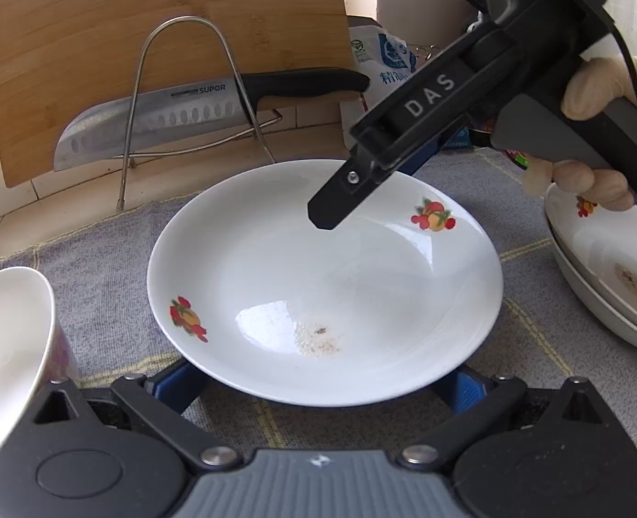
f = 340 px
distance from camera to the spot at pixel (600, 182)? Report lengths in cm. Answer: Somewhere near 12.7 centimeters.
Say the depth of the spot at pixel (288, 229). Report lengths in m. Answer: Somewhere near 0.209 meters.
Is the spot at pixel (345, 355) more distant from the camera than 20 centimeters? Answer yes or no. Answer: no
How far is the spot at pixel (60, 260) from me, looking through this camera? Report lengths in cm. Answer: It's about 20.8 centimeters away.
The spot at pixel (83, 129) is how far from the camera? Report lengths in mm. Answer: It's about 218 millimeters away.
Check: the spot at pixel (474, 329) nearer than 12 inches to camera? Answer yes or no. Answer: yes
